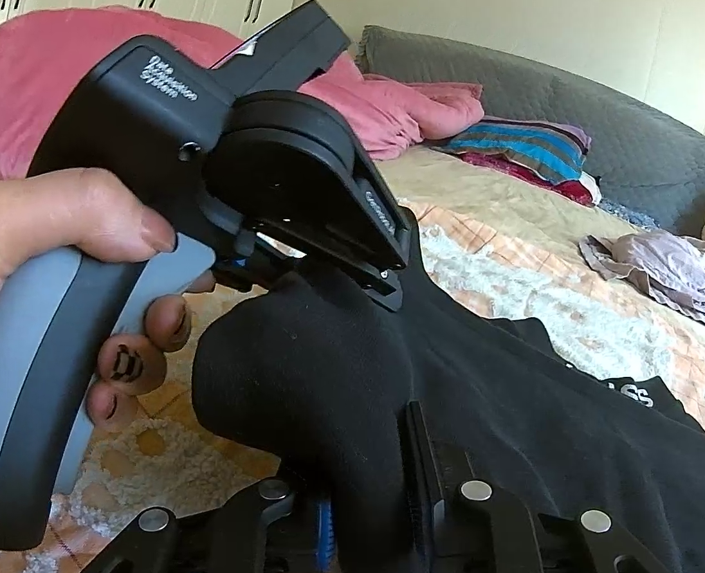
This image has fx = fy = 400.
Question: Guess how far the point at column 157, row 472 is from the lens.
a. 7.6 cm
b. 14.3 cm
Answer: b. 14.3 cm

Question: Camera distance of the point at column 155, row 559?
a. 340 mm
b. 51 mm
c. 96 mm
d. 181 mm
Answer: b. 51 mm

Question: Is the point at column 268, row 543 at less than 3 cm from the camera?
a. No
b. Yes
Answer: a. No

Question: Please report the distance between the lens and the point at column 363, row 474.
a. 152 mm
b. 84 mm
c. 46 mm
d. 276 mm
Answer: b. 84 mm

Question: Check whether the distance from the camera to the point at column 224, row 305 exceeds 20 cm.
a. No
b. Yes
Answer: b. Yes

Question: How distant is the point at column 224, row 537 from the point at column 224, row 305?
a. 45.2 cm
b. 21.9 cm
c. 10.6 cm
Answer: b. 21.9 cm

